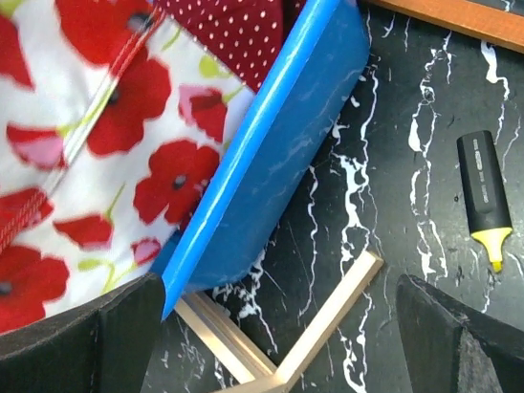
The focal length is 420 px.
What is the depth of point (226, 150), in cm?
27.6
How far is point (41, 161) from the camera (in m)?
0.207
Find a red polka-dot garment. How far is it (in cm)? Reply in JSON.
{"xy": [251, 21], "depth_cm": 27.2}
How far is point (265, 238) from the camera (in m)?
0.363
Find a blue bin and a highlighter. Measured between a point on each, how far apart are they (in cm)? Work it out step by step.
Blue bin: pixel (291, 90), depth ≈ 25.0 cm
Highlighter: pixel (479, 167), depth ≈ 29.2 cm
Gap in the image plane ≈ 13.8 cm
Depth gap = 29.2 - 25.0 = 4.2 cm
Straight-line distance = √(gap in the image plane² + depth gap²) = √(13.8² + 4.2²) = 14.4 cm
